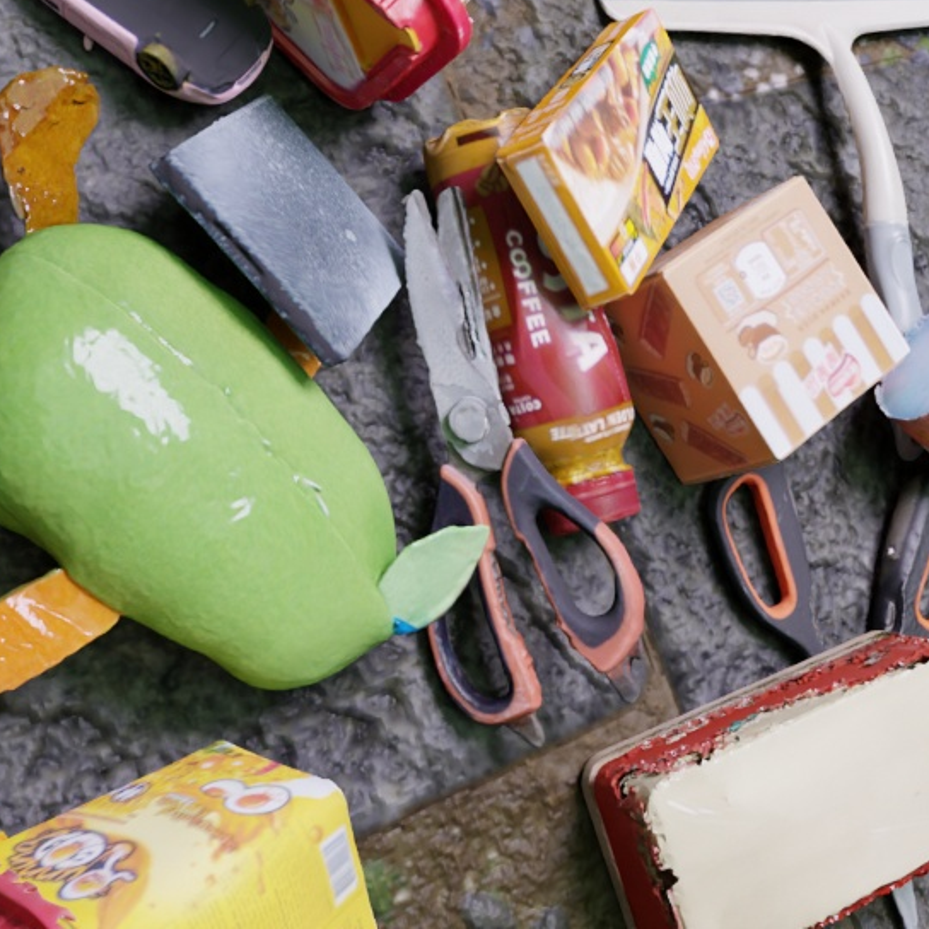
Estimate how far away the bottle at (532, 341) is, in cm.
65.9
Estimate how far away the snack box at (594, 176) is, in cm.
67.0
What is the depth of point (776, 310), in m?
0.66
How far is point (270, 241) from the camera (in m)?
0.59
